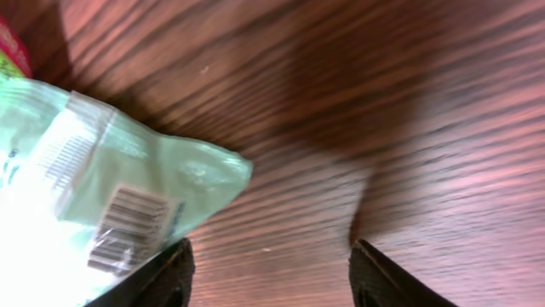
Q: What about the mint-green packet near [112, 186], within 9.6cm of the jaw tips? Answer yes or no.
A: Yes
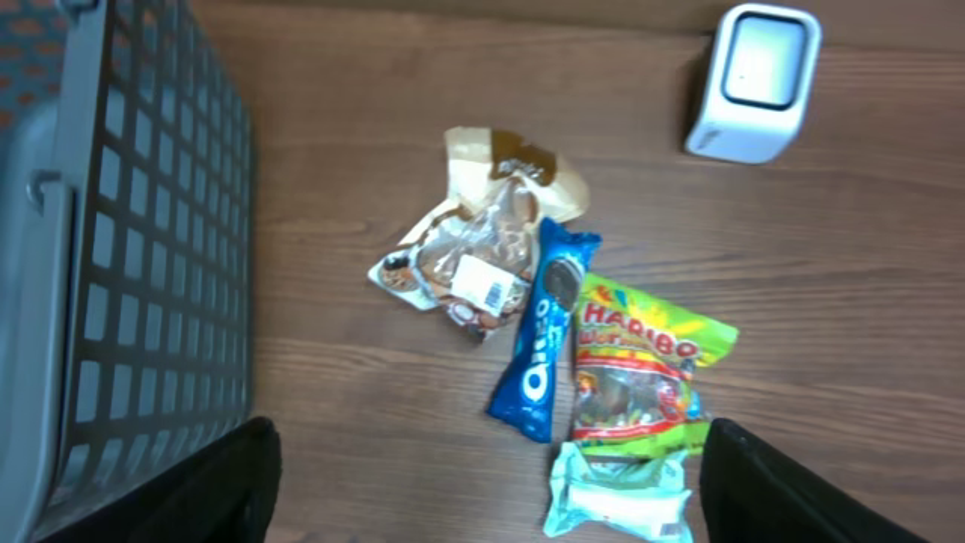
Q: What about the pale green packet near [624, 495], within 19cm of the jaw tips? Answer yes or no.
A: No
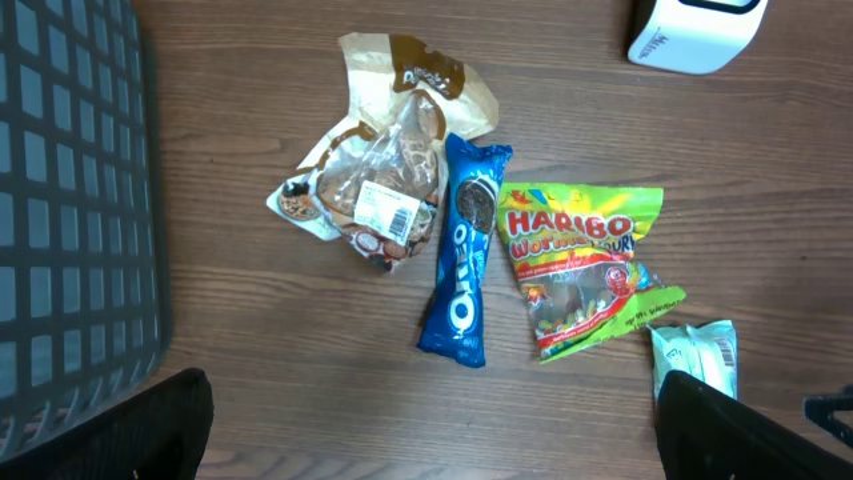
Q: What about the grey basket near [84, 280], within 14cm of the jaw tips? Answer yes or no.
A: No
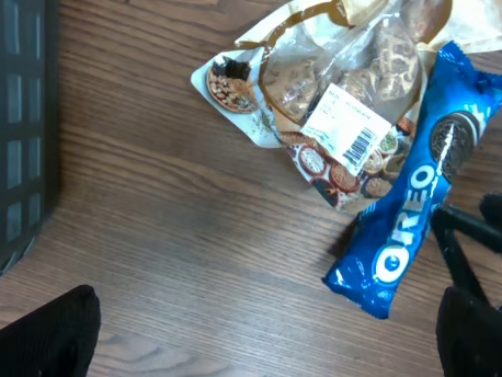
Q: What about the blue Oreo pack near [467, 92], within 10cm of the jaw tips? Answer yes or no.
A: No
